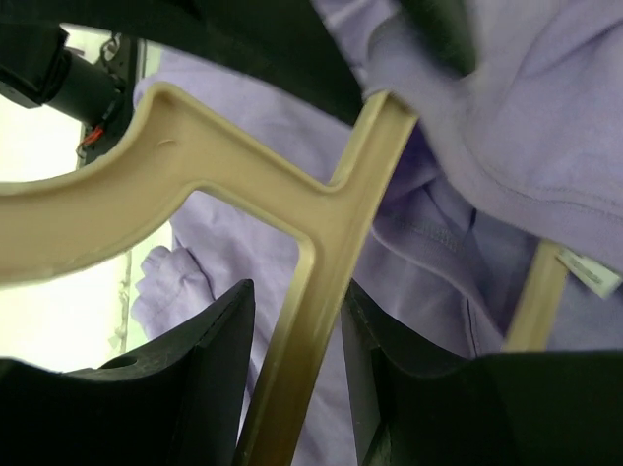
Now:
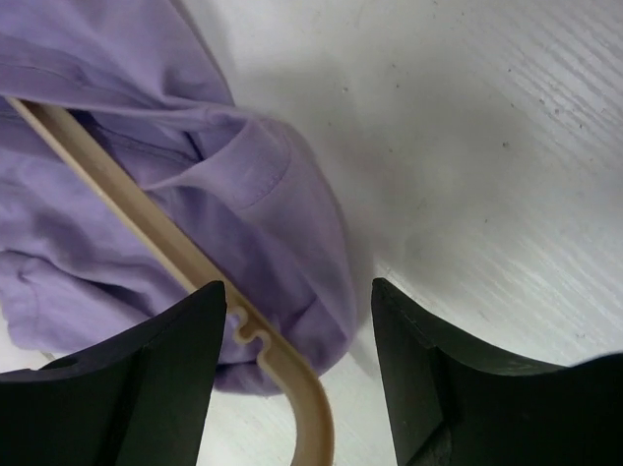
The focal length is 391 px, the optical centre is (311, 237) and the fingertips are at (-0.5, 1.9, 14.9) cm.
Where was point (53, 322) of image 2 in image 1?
[168, 323]
